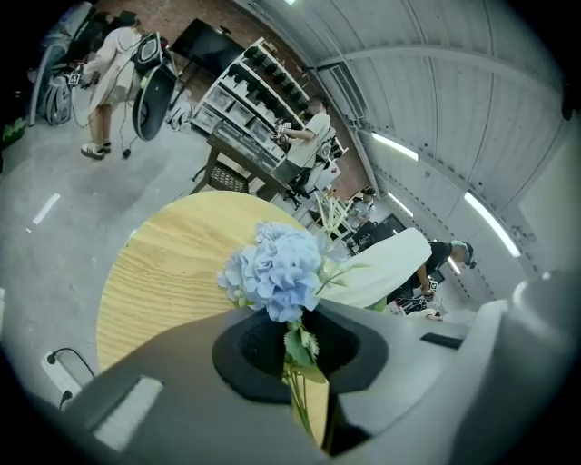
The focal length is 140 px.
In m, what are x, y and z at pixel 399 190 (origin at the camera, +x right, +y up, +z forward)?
(3.364, 1.283, 3.587)

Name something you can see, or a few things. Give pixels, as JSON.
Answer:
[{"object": "blue flowers", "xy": [278, 270]}]

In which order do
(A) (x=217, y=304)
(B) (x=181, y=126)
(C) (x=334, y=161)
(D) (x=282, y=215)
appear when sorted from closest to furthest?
(A) (x=217, y=304) < (D) (x=282, y=215) < (B) (x=181, y=126) < (C) (x=334, y=161)

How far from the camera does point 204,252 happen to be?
15.4 cm

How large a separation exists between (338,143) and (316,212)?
1.996m

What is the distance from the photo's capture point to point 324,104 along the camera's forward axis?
48.85 inches

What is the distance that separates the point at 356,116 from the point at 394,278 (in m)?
3.824

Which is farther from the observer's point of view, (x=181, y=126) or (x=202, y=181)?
(x=181, y=126)

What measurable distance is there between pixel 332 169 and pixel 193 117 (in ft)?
10.813

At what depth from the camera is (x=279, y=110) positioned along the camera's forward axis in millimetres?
2099

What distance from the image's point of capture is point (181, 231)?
142mm

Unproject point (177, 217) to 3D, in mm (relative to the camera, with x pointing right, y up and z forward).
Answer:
(-149, 18, 148)

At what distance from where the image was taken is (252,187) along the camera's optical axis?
2.122 meters

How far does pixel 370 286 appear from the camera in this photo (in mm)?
155

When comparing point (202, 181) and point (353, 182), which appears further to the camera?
point (353, 182)

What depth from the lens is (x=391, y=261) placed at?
0.491 feet

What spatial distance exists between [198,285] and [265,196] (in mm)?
985

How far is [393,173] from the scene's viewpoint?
11.504ft
